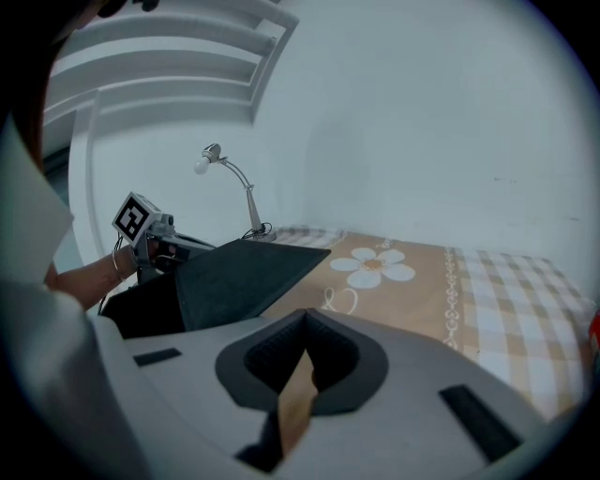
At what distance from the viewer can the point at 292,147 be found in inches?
22.54

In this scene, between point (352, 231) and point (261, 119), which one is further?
point (261, 119)

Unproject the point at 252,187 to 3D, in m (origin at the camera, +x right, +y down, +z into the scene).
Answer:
(-0.218, -0.220, 0.555)

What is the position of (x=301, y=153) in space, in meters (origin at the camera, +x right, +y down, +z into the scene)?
(-0.013, -0.367, 0.548)

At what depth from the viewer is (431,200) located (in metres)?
0.288

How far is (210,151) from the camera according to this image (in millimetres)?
368

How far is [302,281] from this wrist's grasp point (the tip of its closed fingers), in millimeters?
169

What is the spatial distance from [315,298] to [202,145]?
0.901 metres

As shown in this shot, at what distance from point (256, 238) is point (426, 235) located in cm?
59.7

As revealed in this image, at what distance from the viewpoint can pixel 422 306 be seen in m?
0.151

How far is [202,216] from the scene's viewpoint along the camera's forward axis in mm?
638

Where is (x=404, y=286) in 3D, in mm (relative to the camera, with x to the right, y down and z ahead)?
(166, 78, 199)

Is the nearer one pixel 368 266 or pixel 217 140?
pixel 368 266

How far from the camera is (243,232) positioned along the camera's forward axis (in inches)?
31.47

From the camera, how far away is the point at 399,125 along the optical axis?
27.6 centimetres

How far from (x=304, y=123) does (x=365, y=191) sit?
386 millimetres

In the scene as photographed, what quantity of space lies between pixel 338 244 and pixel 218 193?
2.233 feet

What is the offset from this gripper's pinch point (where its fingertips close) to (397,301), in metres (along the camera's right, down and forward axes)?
(0.143, 0.038, 0.067)

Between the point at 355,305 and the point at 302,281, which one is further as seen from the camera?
the point at 302,281

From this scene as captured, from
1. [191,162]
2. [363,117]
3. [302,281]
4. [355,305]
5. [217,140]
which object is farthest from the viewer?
[217,140]

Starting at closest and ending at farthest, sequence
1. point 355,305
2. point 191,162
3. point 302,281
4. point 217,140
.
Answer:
point 355,305, point 302,281, point 191,162, point 217,140

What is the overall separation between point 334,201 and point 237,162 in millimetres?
628

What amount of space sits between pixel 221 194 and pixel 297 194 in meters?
0.429

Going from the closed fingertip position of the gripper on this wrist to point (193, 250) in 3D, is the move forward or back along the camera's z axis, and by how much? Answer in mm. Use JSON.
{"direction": "forward", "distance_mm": 90}

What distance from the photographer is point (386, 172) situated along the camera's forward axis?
352 millimetres

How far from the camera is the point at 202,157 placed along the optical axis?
363 millimetres

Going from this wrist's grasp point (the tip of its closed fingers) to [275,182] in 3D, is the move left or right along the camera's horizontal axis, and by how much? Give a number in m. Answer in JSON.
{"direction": "left", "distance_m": 0.154}
